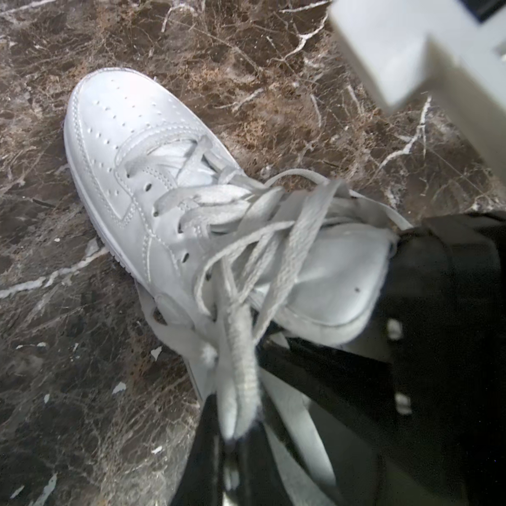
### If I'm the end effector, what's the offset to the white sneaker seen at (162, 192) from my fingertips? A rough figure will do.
It needs 3 cm to the left, 4 cm up and 8 cm forward.

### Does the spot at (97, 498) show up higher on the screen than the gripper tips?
No.

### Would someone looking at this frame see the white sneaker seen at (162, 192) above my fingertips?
Yes.

